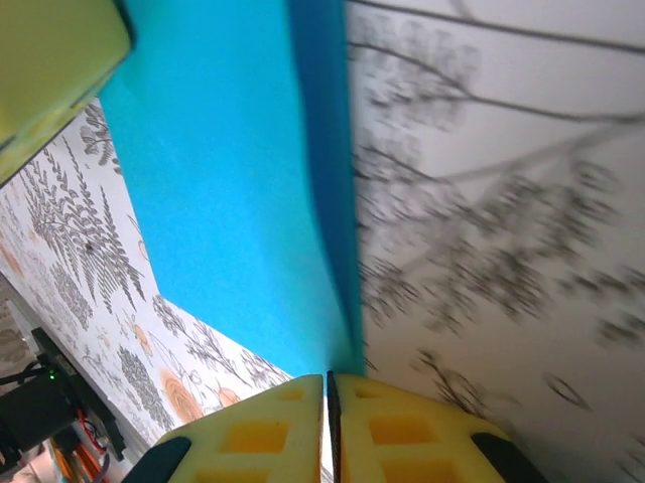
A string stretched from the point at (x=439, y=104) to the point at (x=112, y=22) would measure 3in.
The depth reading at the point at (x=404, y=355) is 3in.
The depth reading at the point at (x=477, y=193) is 2in.
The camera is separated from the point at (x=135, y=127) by 4in.
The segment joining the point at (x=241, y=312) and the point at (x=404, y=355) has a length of 2in.
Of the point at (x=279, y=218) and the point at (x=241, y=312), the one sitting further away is the point at (x=241, y=312).
